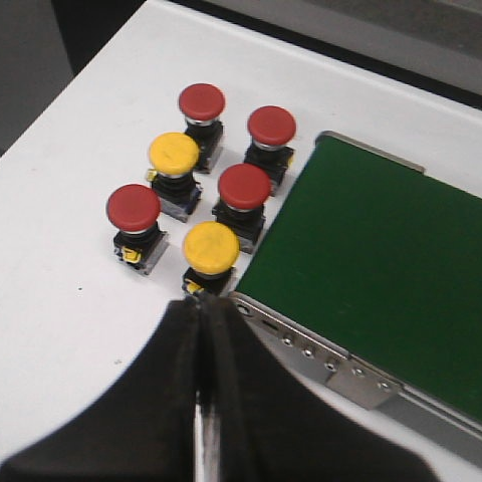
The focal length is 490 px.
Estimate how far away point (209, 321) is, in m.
0.11
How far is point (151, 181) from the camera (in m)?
0.40
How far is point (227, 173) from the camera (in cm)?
35.4
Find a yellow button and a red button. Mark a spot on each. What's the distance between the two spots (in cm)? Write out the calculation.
Yellow button: pixel (210, 246), depth ~ 32.6 cm
Red button: pixel (132, 205), depth ~ 34.2 cm
Gap across the image ~ 6.1 cm
Depth gap = 34.2 - 32.6 = 1.6 cm
Distance = sqrt(gap across the image**2 + depth gap**2) = sqrt(6.1**2 + 1.6**2) = 6.3 cm
